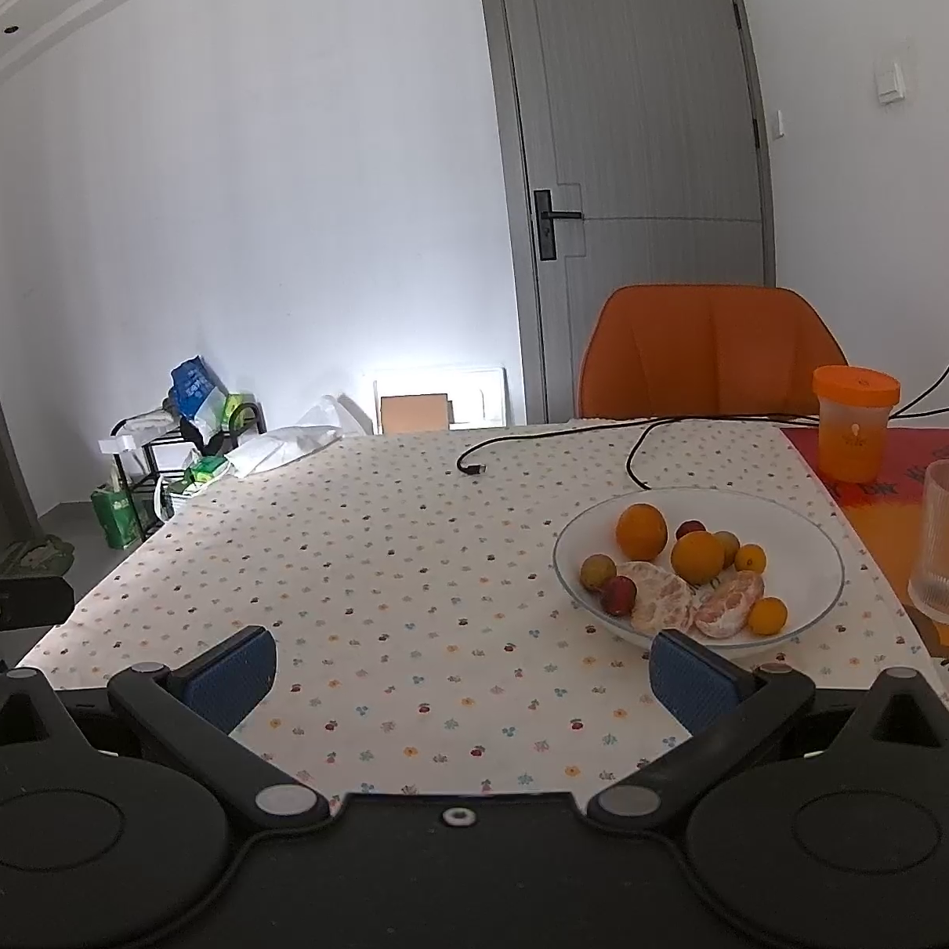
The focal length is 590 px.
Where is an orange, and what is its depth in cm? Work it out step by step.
Pixel: (641, 531)
Edges: (615, 533), (668, 533)
Apparent span = 668 - 615 = 53 px
Physical span ≈ 4.0 cm
Depth = focal length · physical span / apparent span = 590 · 4.0 / 53 = 44.5 cm
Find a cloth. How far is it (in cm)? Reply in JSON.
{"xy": [404, 570], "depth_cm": 47.3}
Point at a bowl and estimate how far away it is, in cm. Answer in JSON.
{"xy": [812, 555], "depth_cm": 36.3}
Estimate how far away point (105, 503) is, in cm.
209.2
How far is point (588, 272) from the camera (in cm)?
176.4
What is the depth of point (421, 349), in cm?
195.8
